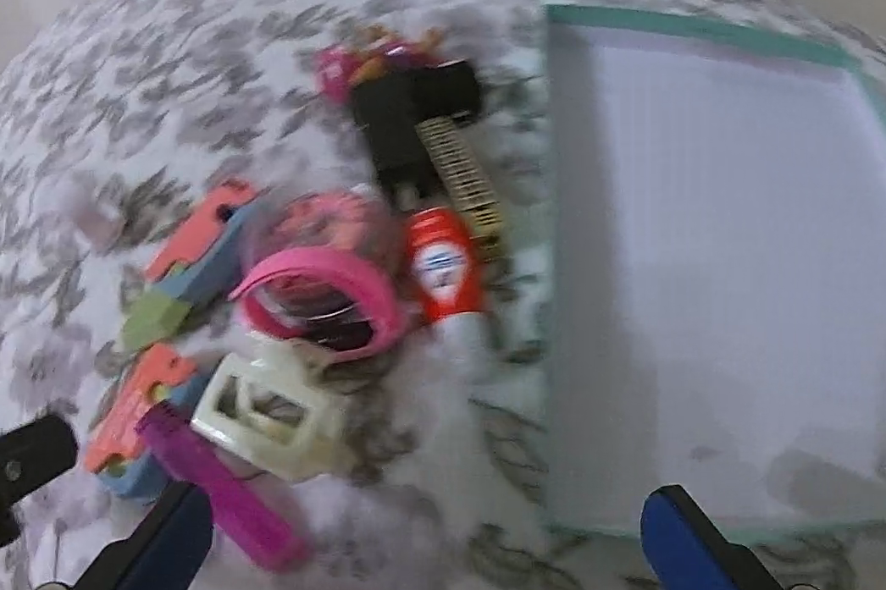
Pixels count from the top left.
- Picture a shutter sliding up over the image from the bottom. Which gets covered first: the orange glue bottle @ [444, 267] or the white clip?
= the white clip
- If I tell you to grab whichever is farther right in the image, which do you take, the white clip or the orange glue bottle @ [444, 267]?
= the orange glue bottle
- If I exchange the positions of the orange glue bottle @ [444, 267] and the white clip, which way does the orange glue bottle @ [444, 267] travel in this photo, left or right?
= left
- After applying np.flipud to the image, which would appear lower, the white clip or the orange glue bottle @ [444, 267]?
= the orange glue bottle
